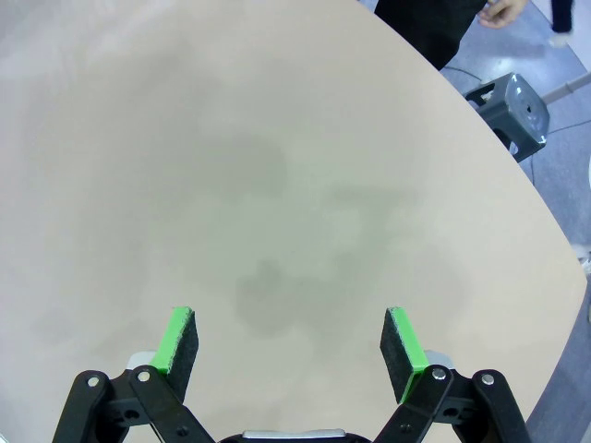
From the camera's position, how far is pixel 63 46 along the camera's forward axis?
0.235 meters

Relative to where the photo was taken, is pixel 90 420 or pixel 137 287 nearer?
pixel 90 420

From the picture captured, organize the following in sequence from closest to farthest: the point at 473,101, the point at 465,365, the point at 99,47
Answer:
the point at 99,47 → the point at 465,365 → the point at 473,101

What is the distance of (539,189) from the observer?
1.452 metres

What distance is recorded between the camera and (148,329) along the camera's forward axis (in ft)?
0.753

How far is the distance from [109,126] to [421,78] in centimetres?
30.8

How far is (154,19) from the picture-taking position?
259 mm

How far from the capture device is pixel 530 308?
316 mm

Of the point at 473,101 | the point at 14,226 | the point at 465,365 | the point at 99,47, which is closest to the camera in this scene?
the point at 14,226

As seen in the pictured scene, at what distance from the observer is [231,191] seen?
0.842 feet

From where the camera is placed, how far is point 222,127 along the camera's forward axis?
262 mm

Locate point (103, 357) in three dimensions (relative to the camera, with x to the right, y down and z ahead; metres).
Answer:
(-0.150, 0.101, 0.218)

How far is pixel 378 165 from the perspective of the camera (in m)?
0.289

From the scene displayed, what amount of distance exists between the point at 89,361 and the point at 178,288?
0.326ft

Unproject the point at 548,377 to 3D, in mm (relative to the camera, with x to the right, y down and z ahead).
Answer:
(332, 196, 319)

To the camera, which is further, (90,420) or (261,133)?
(261,133)

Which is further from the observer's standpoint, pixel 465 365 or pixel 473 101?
pixel 473 101

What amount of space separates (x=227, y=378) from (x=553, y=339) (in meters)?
0.397

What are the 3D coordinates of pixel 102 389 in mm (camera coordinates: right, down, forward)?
(-56, 47, 78)

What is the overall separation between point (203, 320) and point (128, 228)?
0.091 m

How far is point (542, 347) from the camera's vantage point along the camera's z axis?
318 millimetres

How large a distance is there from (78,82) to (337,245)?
27.5 cm
